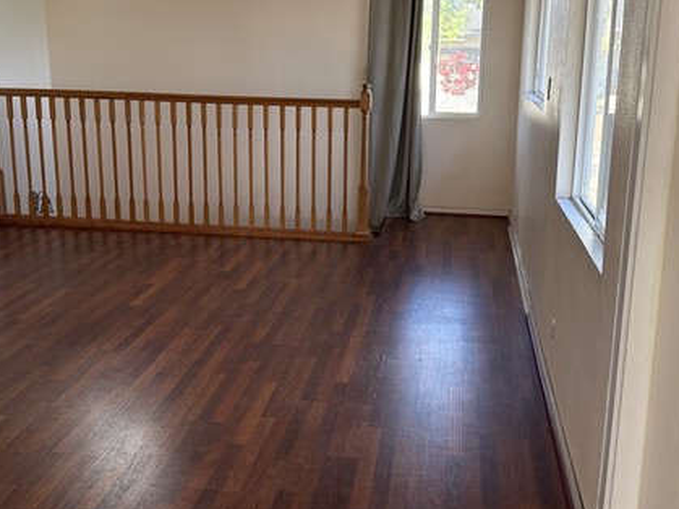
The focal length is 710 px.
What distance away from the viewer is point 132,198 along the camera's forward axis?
5.53m

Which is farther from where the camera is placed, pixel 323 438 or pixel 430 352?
pixel 430 352

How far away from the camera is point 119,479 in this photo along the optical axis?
2.49 meters

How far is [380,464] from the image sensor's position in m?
2.57

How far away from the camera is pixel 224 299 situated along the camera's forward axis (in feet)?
13.6

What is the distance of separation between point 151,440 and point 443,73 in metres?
4.33

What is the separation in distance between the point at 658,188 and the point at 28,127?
18.5ft

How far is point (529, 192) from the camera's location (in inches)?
175

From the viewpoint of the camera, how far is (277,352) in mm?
3468

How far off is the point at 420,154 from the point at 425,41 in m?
0.97

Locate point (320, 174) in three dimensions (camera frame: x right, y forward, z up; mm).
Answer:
(-174, 6332, 722)

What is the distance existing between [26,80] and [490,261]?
4249mm

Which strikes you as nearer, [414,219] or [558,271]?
[558,271]

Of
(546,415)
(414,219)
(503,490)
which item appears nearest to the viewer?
(503,490)

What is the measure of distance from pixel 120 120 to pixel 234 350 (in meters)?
3.81

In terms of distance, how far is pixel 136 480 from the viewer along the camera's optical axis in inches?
97.6

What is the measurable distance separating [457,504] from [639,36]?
5.01ft

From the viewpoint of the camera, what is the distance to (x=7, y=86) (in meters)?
5.86

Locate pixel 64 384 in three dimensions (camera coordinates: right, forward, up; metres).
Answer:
(-1.19, 3.13, -0.56)

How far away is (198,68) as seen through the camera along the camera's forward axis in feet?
20.7

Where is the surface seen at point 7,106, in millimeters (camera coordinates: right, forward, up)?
(-2609, 5533, 1167)

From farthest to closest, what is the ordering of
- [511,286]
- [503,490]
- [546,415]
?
[511,286]
[546,415]
[503,490]

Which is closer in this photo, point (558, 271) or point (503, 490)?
point (503, 490)
